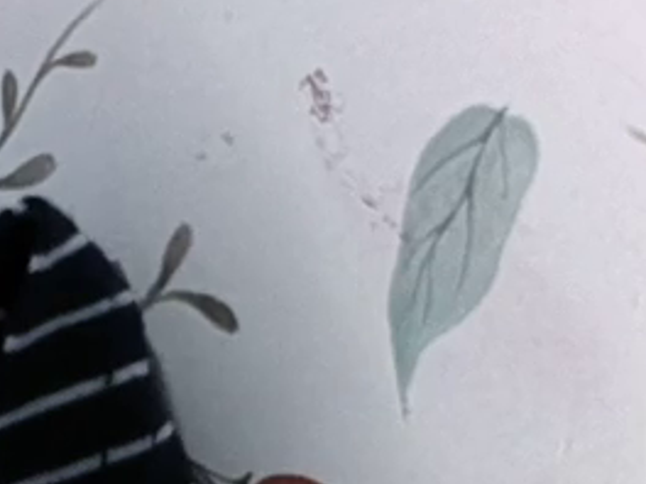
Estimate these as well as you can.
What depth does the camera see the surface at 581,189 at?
8.2 centimeters
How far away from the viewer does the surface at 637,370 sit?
8.1 centimeters
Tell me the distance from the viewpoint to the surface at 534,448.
8.3 centimeters
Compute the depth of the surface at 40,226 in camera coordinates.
8.9 centimeters
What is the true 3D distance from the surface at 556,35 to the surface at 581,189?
1.6 centimeters
